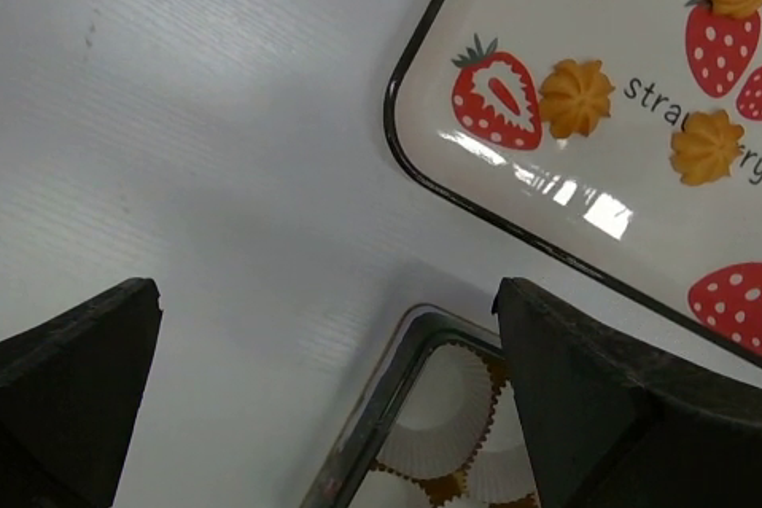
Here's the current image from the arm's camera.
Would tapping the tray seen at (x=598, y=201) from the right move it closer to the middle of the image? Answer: Yes
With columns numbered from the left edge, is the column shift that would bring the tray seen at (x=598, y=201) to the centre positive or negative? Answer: Negative
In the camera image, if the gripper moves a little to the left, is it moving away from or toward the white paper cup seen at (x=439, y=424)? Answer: Away from
